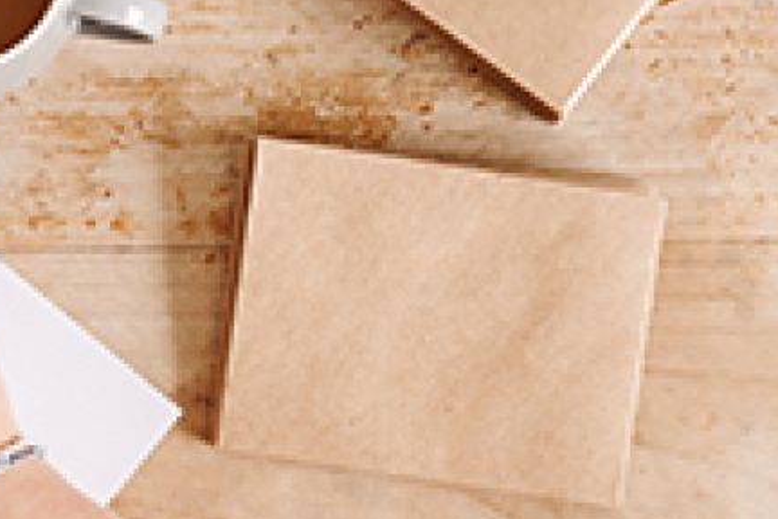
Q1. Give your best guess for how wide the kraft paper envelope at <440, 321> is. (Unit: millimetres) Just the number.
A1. 162

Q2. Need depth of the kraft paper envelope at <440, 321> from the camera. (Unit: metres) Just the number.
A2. 0.781

